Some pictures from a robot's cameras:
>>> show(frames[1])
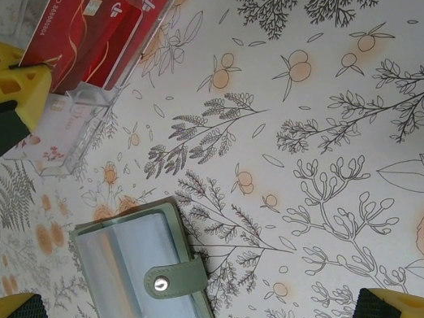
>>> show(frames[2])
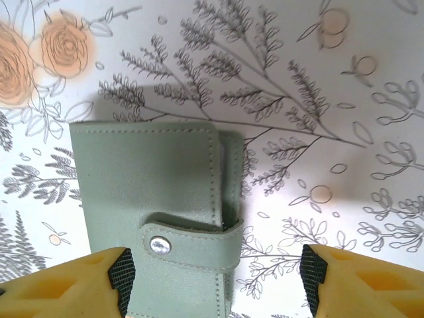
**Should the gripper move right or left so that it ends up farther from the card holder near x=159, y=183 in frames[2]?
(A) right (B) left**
(A)

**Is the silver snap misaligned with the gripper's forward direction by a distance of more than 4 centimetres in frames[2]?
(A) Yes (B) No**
(B)

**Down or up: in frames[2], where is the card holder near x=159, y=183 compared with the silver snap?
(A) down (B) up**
(B)

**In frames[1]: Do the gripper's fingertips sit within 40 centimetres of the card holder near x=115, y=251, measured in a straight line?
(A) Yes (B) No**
(A)

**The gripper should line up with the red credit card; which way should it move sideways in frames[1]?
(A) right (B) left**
(B)

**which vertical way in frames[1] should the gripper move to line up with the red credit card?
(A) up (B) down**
(A)

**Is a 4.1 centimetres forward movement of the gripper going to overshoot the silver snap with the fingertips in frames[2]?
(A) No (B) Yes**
(B)

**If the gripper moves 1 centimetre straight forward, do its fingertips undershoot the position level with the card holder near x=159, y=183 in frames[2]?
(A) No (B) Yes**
(B)

